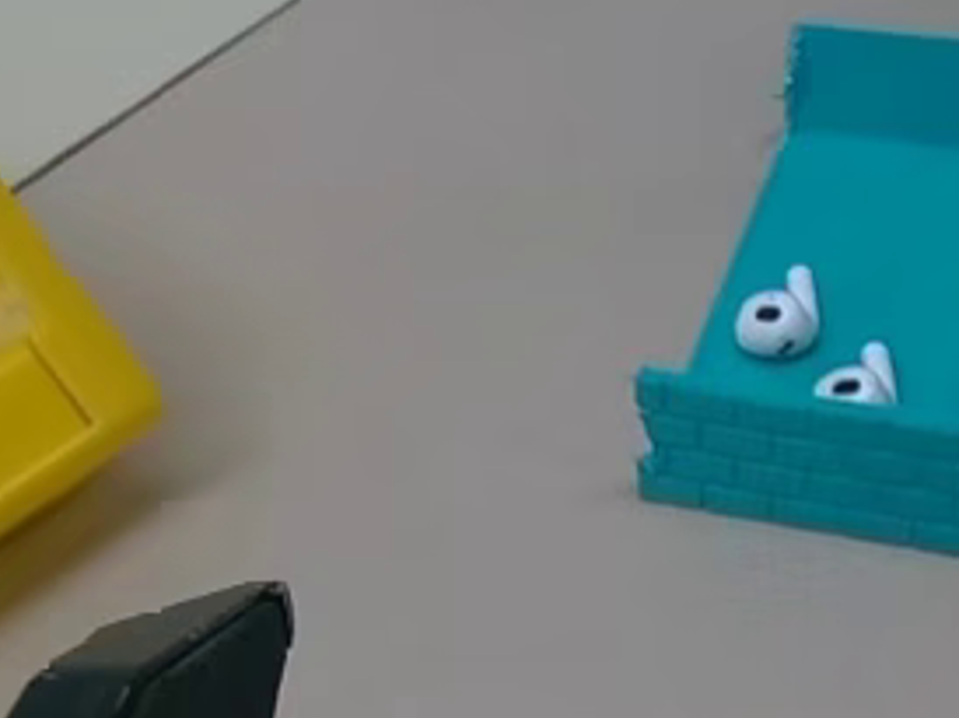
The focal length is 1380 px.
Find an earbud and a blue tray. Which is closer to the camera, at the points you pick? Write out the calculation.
Earbud: pixel (775, 327), depth ≈ 30.1 cm
Blue tray: pixel (915, 173), depth ≈ 35.3 cm
Compare the depths: 30.1 < 35.3
Closer: earbud
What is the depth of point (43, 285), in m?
0.260
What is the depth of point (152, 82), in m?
0.412
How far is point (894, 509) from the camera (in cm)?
26.6
